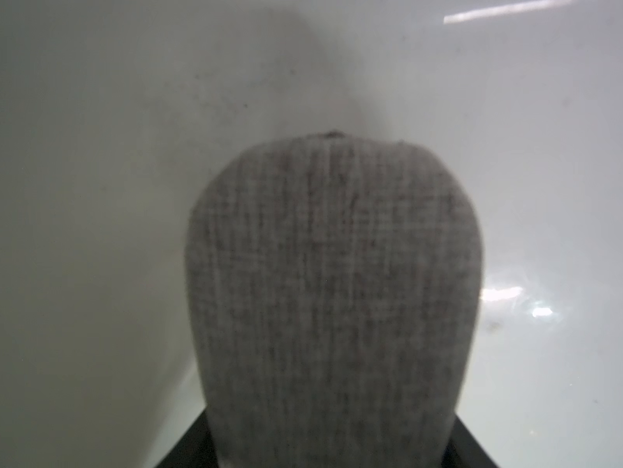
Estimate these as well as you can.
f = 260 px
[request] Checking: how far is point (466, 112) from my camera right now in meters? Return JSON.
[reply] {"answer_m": 0.062}
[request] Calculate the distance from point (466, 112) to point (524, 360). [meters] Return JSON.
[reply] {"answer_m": 0.085}
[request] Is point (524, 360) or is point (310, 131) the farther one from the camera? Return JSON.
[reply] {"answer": "point (524, 360)"}
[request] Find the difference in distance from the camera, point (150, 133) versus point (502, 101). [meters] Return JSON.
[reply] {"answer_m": 0.020}
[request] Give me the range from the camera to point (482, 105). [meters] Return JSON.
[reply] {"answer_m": 0.061}
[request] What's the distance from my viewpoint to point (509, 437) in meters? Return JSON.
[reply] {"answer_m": 0.108}
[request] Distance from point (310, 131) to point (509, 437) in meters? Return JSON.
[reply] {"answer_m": 0.142}
